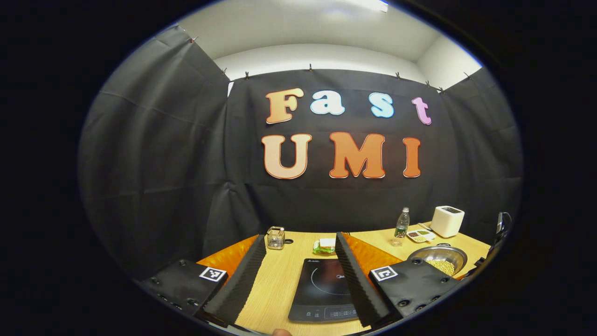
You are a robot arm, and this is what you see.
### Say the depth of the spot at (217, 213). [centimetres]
84.2 cm or so.

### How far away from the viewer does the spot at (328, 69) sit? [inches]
It's roughly 43.6 in from the lens.

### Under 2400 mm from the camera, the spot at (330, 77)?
yes

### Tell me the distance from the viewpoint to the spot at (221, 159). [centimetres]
About 100.4 cm from the camera.

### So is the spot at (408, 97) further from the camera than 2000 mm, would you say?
no

